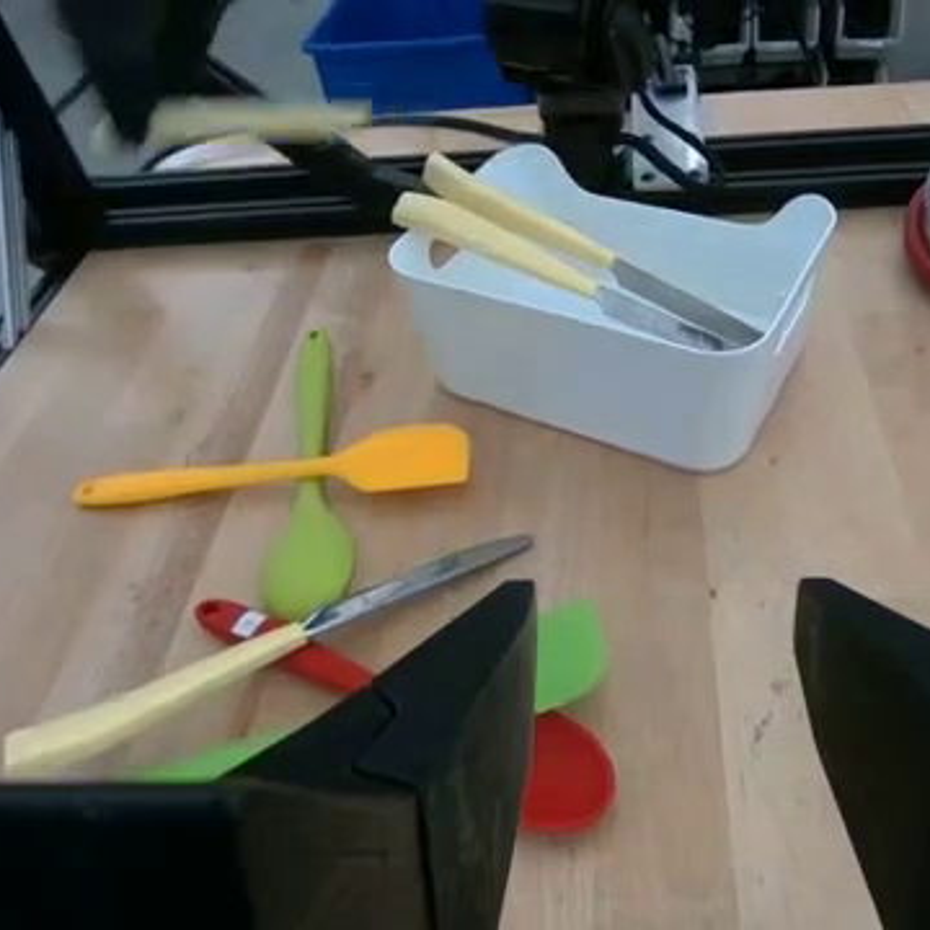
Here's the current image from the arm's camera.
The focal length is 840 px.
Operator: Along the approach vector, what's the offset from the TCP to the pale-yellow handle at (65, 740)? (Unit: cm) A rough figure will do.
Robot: About 15 cm.
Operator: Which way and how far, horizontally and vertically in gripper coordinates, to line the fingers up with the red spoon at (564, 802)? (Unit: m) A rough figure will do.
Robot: Left by 0.02 m, down by 0.16 m.
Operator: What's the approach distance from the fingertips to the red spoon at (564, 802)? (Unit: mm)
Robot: About 138 mm.
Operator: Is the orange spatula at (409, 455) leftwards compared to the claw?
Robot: Yep.
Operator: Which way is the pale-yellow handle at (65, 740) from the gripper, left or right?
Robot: Left.
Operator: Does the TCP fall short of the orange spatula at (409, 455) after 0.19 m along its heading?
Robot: Yep.
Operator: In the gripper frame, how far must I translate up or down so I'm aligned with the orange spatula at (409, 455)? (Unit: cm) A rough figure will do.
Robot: Down by 8 cm.
